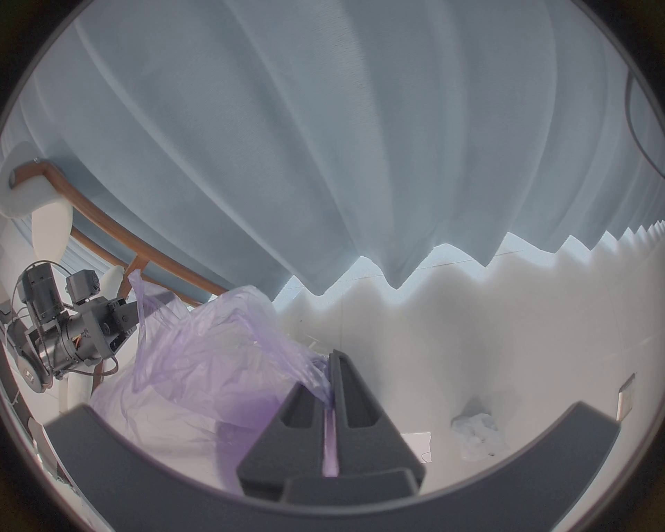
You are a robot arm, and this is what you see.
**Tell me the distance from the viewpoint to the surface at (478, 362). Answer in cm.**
I'd say 27.7 cm.

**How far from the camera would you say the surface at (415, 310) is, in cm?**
About 39.0 cm from the camera.

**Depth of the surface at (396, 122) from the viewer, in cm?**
Roughly 14.1 cm.

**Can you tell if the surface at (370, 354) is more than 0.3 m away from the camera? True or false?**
True

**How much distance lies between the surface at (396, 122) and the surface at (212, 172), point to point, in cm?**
22.1 cm

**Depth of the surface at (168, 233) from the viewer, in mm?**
271 mm.

